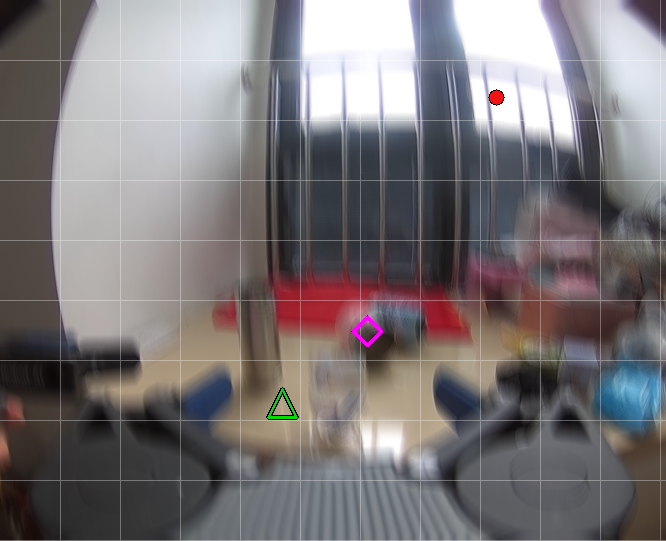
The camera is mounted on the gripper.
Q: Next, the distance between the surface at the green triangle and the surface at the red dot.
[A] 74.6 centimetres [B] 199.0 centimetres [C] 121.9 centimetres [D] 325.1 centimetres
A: C
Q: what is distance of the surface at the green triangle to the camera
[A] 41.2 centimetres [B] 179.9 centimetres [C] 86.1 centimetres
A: A
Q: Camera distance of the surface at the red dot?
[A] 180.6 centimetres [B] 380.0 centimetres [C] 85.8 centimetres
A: C
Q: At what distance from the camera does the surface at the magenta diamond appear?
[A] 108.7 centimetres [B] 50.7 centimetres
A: B
